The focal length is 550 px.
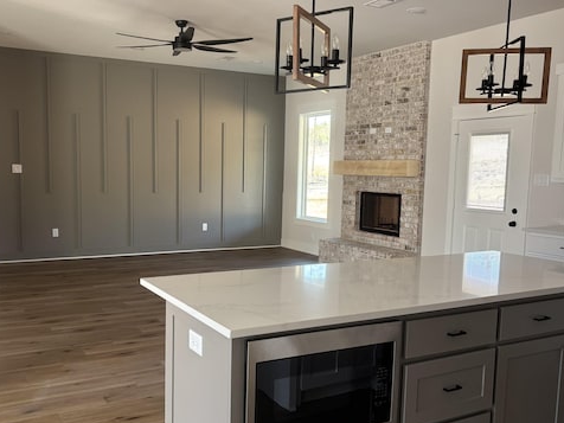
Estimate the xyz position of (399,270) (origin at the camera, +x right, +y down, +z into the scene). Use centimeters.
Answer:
(63, 32, 295)

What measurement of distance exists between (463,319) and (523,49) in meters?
1.69

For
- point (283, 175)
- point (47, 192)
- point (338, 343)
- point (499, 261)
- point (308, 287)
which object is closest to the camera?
point (338, 343)

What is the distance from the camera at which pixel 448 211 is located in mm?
6763

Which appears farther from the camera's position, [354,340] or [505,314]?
[505,314]

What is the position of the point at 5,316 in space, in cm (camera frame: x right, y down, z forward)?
(-262, 100, 501)

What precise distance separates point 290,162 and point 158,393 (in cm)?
678

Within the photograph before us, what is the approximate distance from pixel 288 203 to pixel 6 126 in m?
4.78

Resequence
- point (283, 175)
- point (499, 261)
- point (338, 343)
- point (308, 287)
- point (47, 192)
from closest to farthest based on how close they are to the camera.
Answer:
point (338, 343)
point (308, 287)
point (499, 261)
point (47, 192)
point (283, 175)

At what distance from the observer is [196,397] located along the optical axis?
6.72ft

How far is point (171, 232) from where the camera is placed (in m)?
9.02

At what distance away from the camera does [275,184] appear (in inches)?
392

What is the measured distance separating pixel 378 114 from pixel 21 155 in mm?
5146

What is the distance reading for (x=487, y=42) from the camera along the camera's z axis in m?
6.28

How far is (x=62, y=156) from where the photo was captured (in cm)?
805

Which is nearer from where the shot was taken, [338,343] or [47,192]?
[338,343]

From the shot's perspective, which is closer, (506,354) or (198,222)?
(506,354)

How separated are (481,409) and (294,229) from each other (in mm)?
7403

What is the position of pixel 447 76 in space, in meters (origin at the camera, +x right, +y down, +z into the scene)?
(1.98, -1.62, 6.73)

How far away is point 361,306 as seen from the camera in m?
2.12

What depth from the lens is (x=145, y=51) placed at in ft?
25.7

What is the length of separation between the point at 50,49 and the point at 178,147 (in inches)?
93.9

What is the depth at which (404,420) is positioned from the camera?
223 centimetres
